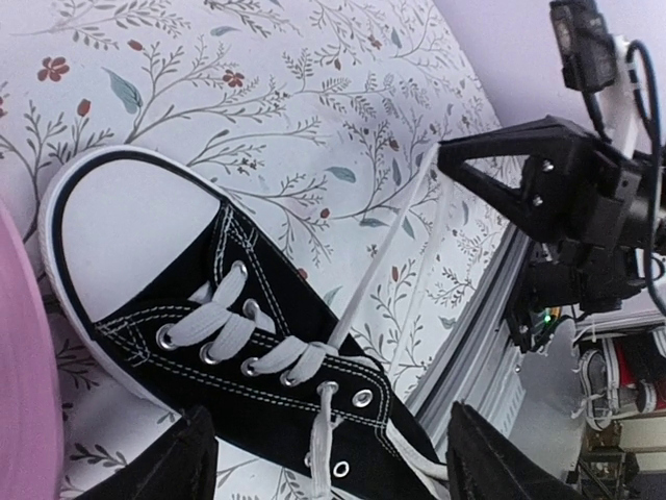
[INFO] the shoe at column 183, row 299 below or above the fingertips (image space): above
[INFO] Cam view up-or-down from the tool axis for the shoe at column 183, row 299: up
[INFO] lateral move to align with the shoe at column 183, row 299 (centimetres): 5 left
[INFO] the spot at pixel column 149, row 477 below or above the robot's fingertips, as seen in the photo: below
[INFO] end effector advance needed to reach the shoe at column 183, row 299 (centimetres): 3
